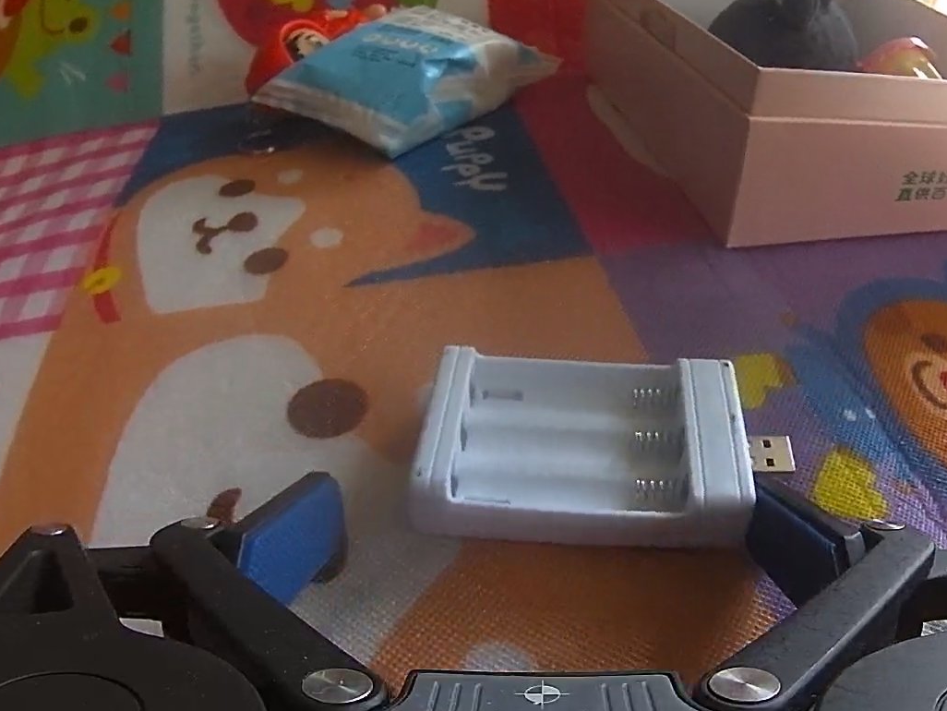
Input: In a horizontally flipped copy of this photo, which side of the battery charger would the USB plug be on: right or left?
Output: Left.
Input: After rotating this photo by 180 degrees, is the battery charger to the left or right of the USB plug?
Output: Right.
